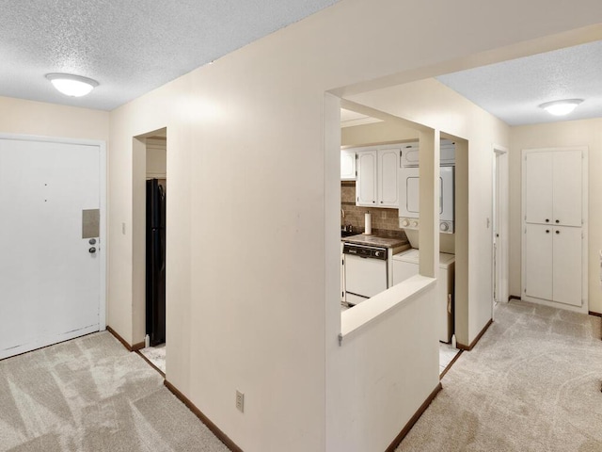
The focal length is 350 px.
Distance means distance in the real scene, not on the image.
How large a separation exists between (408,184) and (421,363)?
2172 mm

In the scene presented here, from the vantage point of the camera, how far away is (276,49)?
5.93ft

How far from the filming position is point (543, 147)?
4480mm

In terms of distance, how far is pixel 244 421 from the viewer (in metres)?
2.06

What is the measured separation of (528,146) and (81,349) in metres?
5.69

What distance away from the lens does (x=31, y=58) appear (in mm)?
2207

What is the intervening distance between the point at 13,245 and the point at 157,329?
1514 mm

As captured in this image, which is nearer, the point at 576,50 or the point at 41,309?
the point at 576,50

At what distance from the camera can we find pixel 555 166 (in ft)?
14.4

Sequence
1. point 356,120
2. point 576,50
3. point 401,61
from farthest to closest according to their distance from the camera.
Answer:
point 356,120, point 576,50, point 401,61

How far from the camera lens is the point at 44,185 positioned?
3396mm

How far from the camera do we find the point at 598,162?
13.5 ft

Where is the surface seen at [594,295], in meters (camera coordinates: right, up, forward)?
(3.58, -0.84, 4.27)

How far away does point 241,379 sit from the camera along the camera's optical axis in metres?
2.07

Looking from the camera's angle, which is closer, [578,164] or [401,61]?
[401,61]

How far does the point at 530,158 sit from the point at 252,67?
13.7 ft

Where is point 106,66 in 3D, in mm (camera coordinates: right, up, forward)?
(-1297, 1065, 2340)

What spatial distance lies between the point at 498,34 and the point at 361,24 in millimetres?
547

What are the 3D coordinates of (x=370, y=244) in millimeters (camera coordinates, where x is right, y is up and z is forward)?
(822, -218, 4164)

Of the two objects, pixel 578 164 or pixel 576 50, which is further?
pixel 578 164

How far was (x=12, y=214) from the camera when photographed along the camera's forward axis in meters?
3.22

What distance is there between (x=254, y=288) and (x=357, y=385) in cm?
76

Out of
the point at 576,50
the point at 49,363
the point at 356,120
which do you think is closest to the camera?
the point at 576,50
